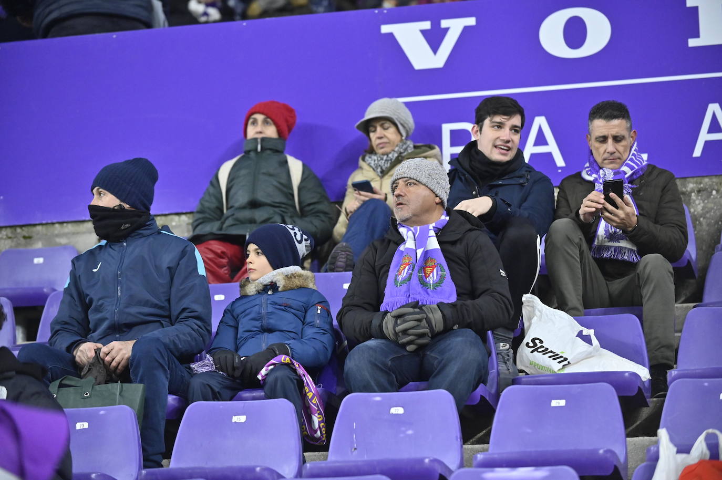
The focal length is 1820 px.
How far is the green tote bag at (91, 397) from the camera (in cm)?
627.7
